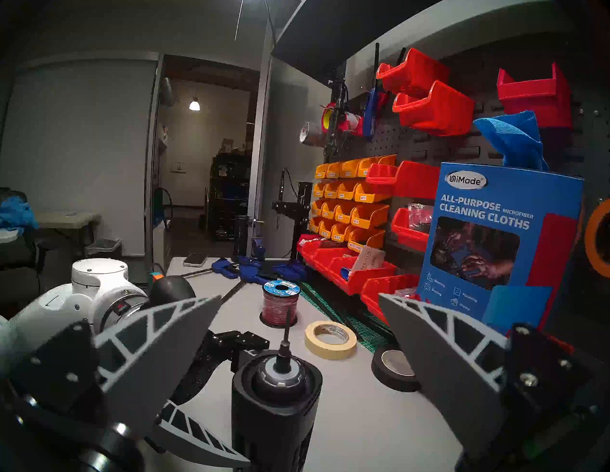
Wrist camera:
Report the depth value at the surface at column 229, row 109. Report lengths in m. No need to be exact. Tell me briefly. 4.6 m, roughly.
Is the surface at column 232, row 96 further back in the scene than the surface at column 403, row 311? Yes
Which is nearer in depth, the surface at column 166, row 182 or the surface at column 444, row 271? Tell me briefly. The surface at column 444, row 271 is nearer.
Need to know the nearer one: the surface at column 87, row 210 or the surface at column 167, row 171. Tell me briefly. The surface at column 87, row 210, I think.
